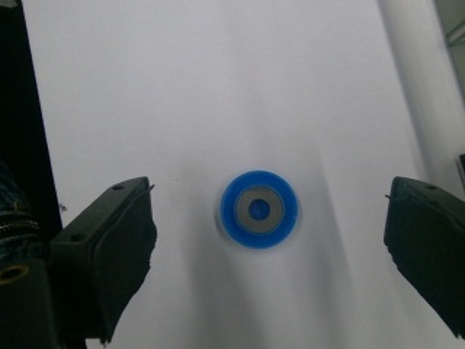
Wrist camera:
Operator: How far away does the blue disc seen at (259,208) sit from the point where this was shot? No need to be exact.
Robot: 12 cm
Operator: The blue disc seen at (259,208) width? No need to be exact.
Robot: 3 cm
